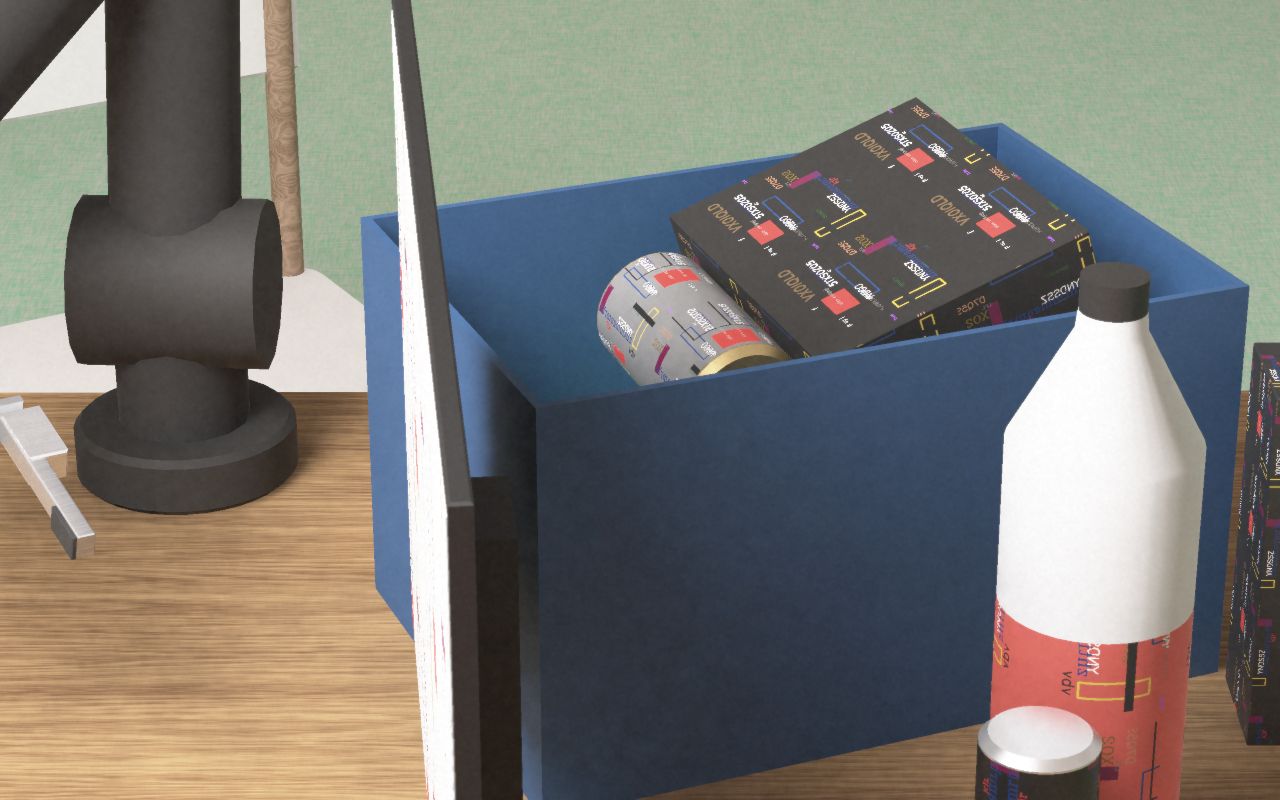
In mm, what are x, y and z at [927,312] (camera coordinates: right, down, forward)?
(141, -43, 1597)

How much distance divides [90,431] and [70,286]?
103 mm

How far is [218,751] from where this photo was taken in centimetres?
163.8

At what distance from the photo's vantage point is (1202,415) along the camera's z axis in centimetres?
163.9

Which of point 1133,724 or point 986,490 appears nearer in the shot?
point 1133,724

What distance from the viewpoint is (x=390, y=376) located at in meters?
1.701

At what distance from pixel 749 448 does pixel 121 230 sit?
18.78 inches

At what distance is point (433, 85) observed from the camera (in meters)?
5.032

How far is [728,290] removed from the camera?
1.692 meters

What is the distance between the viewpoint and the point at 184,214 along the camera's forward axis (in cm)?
184.1

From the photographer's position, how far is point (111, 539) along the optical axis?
6.075 ft

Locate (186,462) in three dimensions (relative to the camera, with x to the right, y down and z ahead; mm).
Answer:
(-260, 36, 1865)

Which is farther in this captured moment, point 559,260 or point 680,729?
point 559,260

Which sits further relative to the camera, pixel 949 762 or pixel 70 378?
pixel 70 378

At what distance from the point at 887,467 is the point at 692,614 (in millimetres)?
119

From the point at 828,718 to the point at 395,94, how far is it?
1.336 ft

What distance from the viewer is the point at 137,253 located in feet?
6.035
